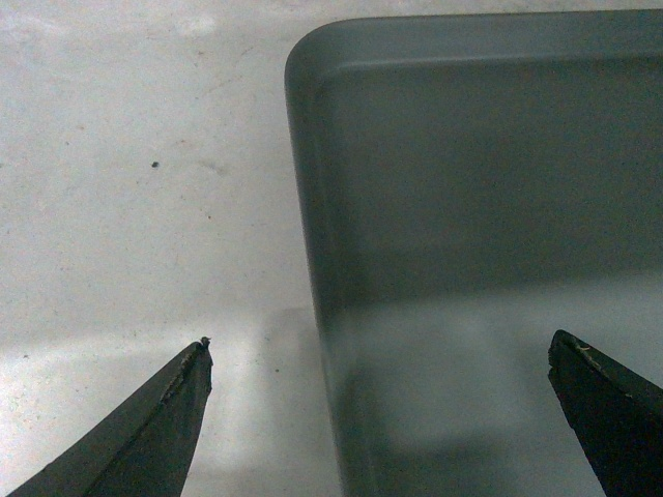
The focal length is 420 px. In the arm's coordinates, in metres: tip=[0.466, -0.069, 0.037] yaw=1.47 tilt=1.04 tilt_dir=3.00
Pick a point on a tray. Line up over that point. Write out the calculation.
Tray: pixel (478, 187)
Where the gripper would land: (366, 369)
Gap right in the picture: about 0.045 m
Gap up in the picture: about 0.067 m
Picture right, in the arm's axes = (cos(yaw), sin(yaw)) = (cos(1.47), sin(1.47)) = (0.101, 0.995)
Picture up, in the arm's axes = (-sin(yaw), cos(yaw)) = (-0.995, 0.101)
Move = gap right * picture right + gap up * picture up = 0.045 * (0.101, 0.995) + 0.067 * (-0.995, 0.101) = (-0.062, 0.052) m
Goal = tip + move = (0.466, -0.069) + (-0.062, 0.052) = (0.404, -0.017) m
Distance to move = sqrt((-0.062)^2 + 0.052^2) = 0.081 m
Lined up already (within 0.02 m)? 0.081 >= 0.02, so no
